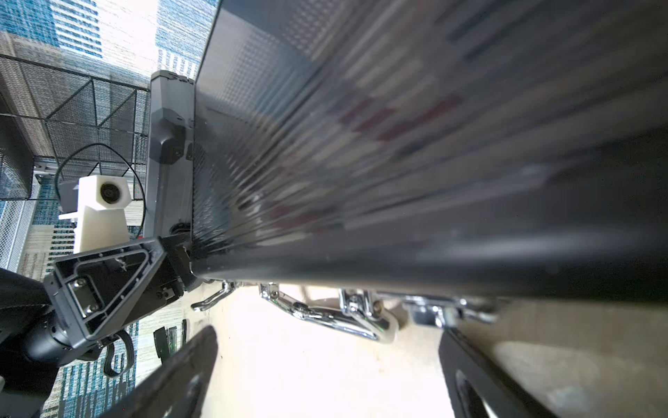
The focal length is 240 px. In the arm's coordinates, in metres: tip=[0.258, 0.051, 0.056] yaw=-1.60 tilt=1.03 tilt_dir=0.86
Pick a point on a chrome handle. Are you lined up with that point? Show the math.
Chrome handle: at (339, 320)
Going straight down, the gripper lands at: (394, 320)
Gap right in the image ≈ -0.036 m
Gap up in the image ≈ -0.008 m
Image right, in the arm's axes = (cos(yaw), sin(yaw)) = (cos(-1.60), sin(-1.60)) = (-0.029, -1.000)
Image up, in the arm's axes = (-sin(yaw), cos(yaw)) = (1.000, -0.029)
Move = gap right × image right + gap up × image up = -0.036 × (-0.029, -1.000) + (-0.008) × (1.000, -0.029) = (-0.007, 0.036) m
New position = tip + move = (0.258, 0.051) + (-0.007, 0.036) = (0.251, 0.087) m
Distance to move = √((-0.007)² + 0.036²) = 0.037 m
Lined up (within 0.02 m)? 0.037 ≥ 0.02, so no
